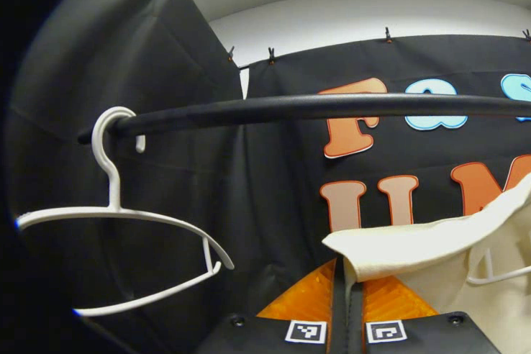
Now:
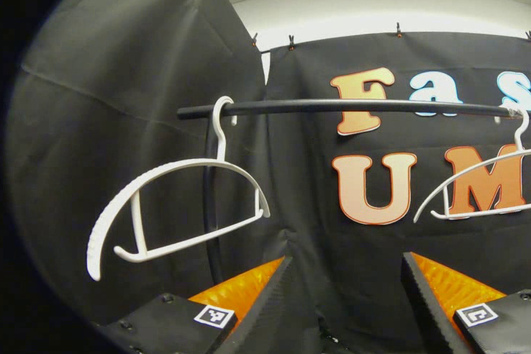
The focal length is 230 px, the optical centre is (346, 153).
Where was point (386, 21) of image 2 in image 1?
[375, 28]
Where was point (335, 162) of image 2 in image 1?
[324, 190]
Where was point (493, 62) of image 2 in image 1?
[494, 64]
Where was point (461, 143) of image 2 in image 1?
[468, 159]
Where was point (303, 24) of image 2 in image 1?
[287, 38]
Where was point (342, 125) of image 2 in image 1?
[329, 146]
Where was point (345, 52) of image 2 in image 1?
[330, 63]
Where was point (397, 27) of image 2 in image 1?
[386, 32]
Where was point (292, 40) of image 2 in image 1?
[272, 53]
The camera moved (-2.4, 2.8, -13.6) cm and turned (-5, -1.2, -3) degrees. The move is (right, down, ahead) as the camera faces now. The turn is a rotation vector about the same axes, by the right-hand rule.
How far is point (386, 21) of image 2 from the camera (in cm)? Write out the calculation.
In image 1: (375, 28)
Lens distortion: too large to triangulate
Depth by eye ≈ 112.6 cm
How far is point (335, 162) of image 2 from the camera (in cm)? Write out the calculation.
In image 1: (324, 190)
Lens distortion: too large to triangulate
Depth by eye ≈ 91.4 cm
